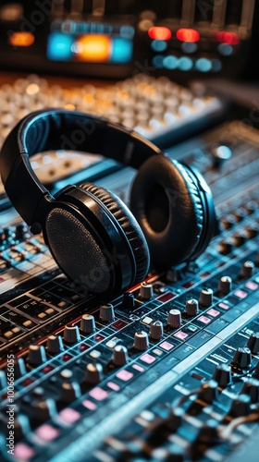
(1) Need the headphone ear cup at [172, 211]'s length. No need to be exact.
Solution: ~90 mm
(2) please estimate depth for the headphone ear cup at [172, 211]
No need to be exact.
Solution: ~795 mm
